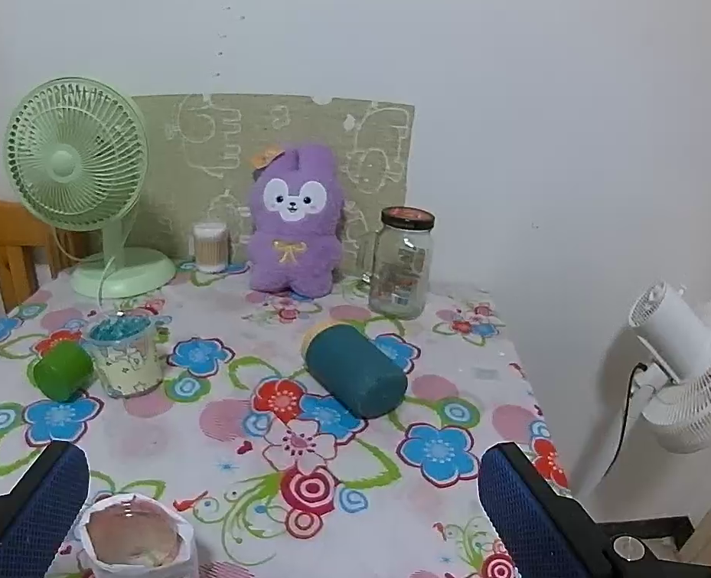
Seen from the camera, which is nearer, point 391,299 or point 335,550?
point 335,550

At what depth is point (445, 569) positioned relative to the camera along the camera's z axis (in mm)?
295

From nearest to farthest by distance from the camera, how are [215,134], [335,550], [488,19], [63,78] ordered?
[335,550] < [63,78] < [488,19] < [215,134]

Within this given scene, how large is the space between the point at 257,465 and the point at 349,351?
147mm

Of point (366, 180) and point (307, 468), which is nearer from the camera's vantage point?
point (307, 468)

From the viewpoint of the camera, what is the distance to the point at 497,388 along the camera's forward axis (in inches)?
20.44

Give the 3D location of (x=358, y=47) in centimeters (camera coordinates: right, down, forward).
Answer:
(1.6, -36.3, 64.7)

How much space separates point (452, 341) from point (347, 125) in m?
0.357

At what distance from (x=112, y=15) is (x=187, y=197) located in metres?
0.353

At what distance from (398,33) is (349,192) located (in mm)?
266

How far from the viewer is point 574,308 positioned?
79.9cm

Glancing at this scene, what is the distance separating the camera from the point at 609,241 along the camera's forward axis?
29.53 inches

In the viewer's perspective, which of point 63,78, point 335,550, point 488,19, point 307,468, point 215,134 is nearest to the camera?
point 335,550

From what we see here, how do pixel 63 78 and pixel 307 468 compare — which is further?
pixel 63 78

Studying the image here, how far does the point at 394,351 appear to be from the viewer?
0.575 metres

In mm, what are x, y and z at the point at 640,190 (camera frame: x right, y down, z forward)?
(511, -176, 713)

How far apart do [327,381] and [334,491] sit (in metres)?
0.133

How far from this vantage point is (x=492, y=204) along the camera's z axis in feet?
2.414

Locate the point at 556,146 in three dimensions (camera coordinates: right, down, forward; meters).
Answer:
(0.332, -0.230, 0.694)

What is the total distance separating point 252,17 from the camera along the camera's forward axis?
0.626m

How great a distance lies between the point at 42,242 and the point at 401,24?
2.400ft

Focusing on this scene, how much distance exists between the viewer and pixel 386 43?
0.643m

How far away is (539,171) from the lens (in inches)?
28.02
